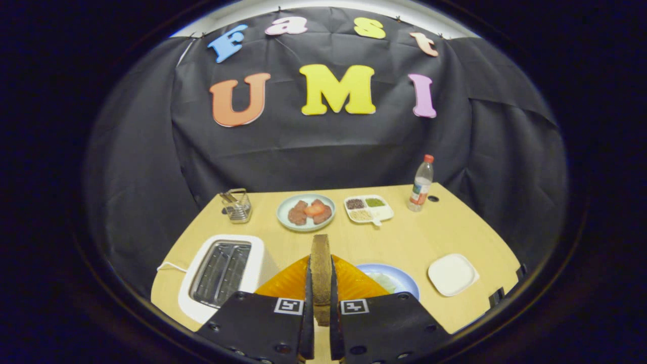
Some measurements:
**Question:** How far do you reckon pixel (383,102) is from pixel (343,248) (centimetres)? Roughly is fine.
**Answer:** 77 cm.

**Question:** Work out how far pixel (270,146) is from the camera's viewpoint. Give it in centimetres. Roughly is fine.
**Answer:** 73 cm.

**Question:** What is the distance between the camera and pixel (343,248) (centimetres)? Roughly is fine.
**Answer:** 41 cm.

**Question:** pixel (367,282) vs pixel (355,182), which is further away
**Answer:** Pixel (355,182).

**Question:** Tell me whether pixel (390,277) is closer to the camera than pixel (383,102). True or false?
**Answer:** True.

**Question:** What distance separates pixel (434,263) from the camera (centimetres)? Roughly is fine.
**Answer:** 30 cm.

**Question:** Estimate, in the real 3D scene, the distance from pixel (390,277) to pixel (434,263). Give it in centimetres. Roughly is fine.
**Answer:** 14 cm.

